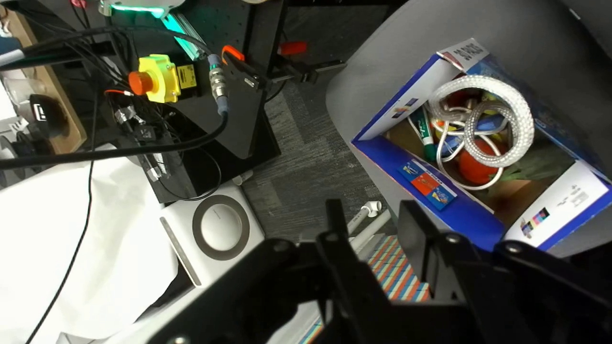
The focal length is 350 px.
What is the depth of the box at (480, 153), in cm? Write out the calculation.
True size ~ 24.9 cm
Edge pixels: (405, 84), (569, 234)
Apparent size = sqrt((569 - 405)**2 + (234 - 84)**2) = 222 px
Depth = focal length * true size / apparent size = 350 * 24.9 / 222 = 39.3 cm
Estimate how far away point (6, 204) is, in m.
1.357
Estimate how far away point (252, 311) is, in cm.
9.6
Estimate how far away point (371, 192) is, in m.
1.443
